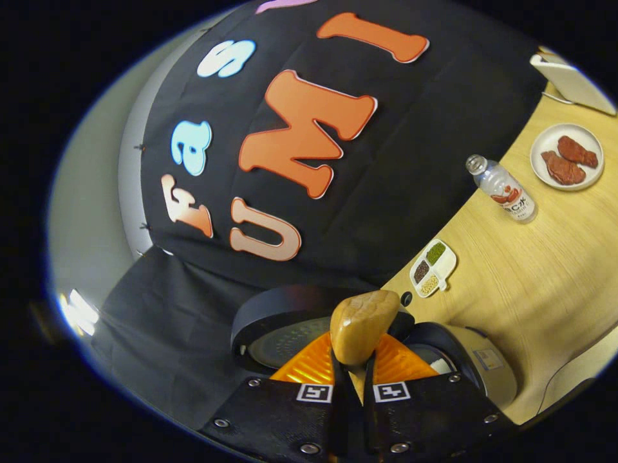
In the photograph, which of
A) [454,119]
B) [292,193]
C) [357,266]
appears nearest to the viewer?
[454,119]

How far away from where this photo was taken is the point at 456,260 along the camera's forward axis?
0.408m

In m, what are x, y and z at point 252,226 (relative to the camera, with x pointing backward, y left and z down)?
(-0.724, 0.203, -0.020)

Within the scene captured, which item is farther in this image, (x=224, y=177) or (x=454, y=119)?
(x=224, y=177)

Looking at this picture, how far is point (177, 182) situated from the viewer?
0.688m

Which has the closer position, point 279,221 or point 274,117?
point 274,117

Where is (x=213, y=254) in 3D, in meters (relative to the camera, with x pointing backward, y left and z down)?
(-0.824, 0.417, 0.110)

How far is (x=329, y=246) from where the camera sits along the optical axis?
0.720 m

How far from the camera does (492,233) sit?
1.081ft

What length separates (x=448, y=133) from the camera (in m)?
0.380

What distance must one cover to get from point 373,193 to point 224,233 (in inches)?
22.63

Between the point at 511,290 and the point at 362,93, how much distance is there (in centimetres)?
58.7

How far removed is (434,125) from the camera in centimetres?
38.1

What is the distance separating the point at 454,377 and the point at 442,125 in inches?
22.15

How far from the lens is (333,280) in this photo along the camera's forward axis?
0.784 m

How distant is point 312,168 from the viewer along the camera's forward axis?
1.838 ft

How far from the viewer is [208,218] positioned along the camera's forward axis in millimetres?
746

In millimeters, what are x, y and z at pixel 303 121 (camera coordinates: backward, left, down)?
(-474, 28, -326)

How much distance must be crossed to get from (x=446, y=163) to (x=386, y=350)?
0.545 metres

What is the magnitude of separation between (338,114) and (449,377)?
0.564m

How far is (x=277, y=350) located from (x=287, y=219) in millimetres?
501

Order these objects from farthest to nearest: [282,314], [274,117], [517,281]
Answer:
[274,117] → [517,281] → [282,314]
